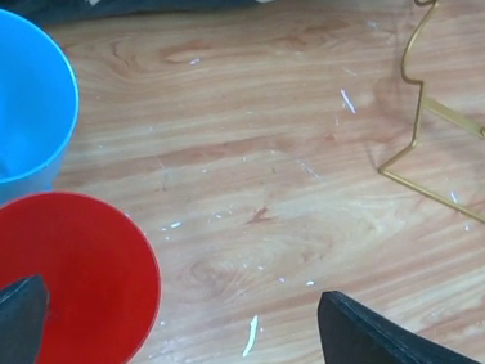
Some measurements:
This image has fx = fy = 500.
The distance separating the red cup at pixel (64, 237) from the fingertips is 11.7 cm.
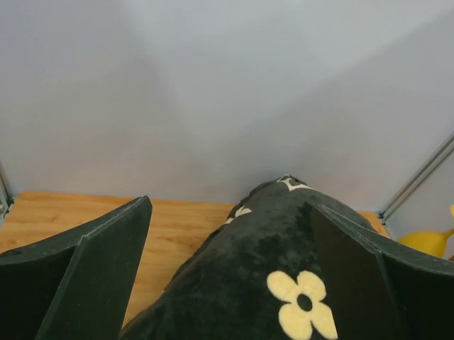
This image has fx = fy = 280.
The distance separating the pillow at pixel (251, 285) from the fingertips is 29.7 cm.
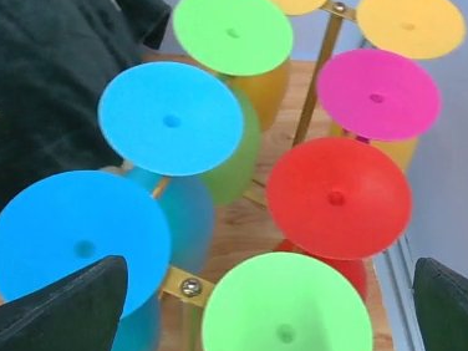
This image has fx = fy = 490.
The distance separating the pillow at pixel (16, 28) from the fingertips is 37.9 cm.
